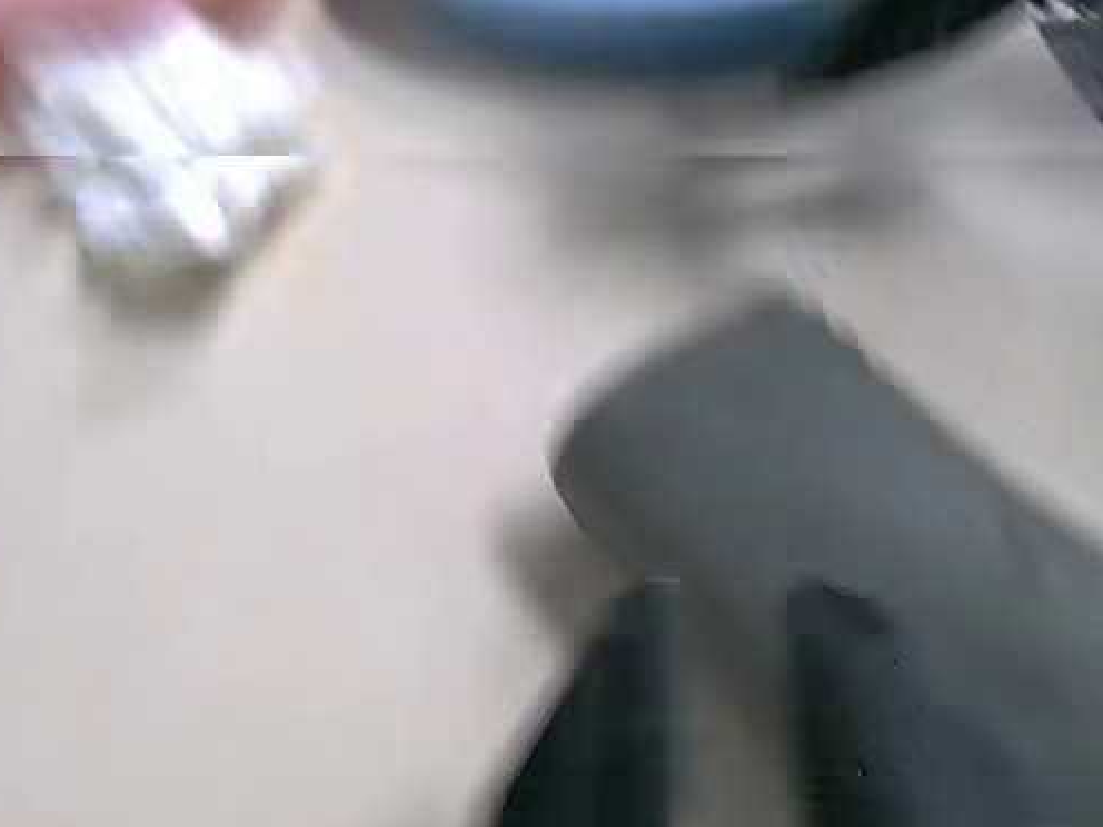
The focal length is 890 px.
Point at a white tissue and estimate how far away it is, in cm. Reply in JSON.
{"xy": [167, 127], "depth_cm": 22.1}
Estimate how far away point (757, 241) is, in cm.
23.3
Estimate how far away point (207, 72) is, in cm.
23.7
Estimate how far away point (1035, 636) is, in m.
0.13
